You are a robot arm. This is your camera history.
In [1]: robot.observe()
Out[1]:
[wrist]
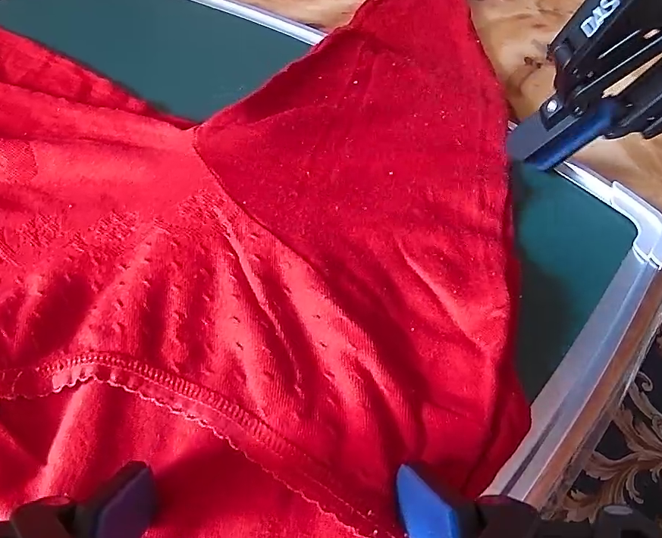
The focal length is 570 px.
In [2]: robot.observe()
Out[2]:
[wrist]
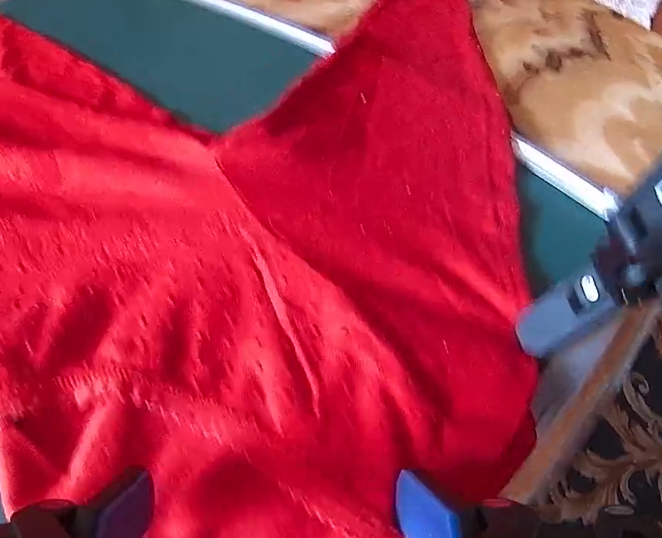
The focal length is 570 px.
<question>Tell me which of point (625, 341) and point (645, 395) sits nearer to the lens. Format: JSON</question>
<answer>{"answer": "point (625, 341)"}</answer>
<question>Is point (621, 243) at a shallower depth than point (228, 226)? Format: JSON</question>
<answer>{"answer": true}</answer>
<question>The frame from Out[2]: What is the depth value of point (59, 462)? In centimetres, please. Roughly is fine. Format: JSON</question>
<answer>{"answer_cm": 16}</answer>
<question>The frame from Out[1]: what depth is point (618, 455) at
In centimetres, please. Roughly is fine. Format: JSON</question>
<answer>{"answer_cm": 77}</answer>
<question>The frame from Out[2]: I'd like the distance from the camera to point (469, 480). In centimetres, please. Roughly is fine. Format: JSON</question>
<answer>{"answer_cm": 19}</answer>
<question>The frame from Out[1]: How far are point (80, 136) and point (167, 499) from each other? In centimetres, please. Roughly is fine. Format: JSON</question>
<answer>{"answer_cm": 20}</answer>
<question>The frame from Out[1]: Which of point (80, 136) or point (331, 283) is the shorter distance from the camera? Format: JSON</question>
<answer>{"answer": "point (331, 283)"}</answer>
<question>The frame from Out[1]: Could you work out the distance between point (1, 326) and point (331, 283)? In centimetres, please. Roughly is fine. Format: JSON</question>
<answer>{"answer_cm": 11}</answer>
